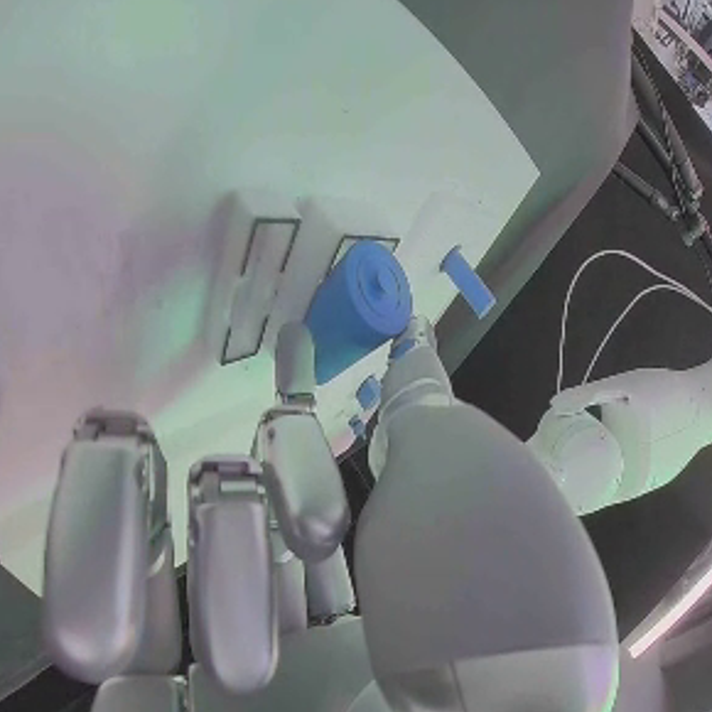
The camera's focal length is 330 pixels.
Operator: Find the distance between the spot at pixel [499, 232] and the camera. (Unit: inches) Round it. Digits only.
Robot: 12
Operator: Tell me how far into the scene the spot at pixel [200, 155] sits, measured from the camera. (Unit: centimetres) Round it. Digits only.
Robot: 8
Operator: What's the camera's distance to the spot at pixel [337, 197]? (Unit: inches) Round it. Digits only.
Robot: 5
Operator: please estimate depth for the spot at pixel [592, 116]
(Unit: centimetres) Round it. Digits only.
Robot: 26
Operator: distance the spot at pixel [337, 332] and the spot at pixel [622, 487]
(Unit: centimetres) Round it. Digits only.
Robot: 33
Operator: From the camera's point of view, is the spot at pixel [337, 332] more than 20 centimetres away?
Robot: nope
